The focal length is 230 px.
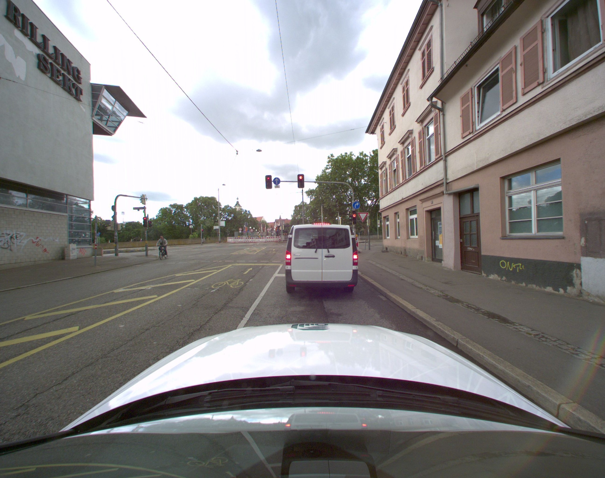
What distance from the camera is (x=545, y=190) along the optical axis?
5739 millimetres

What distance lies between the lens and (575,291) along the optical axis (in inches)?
196

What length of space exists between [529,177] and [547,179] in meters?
0.39

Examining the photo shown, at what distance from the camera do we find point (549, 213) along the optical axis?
564cm

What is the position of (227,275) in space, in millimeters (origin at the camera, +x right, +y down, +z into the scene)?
(-3138, 1466, 8975)

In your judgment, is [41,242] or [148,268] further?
[41,242]

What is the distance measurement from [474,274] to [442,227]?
8.24ft

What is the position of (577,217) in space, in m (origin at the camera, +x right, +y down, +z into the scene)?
(5.86, -0.44, 4.90)

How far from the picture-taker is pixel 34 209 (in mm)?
14510

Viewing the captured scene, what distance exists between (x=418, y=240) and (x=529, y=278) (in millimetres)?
6335

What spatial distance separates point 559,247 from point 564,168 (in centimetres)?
176

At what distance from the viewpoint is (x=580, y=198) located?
4853mm

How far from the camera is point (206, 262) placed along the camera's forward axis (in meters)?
13.0

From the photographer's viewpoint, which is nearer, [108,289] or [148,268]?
[108,289]

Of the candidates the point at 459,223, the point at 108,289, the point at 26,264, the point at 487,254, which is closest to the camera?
the point at 108,289

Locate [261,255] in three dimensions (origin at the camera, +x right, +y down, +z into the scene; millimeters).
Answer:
(-3220, 1290, 16163)

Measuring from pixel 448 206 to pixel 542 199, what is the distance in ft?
11.3

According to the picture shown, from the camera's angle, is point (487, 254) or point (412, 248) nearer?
point (487, 254)

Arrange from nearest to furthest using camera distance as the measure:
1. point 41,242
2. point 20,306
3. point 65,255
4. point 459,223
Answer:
point 20,306, point 459,223, point 41,242, point 65,255

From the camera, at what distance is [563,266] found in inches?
204

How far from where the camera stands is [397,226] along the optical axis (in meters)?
16.1

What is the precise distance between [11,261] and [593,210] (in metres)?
24.2

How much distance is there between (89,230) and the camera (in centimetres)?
1911
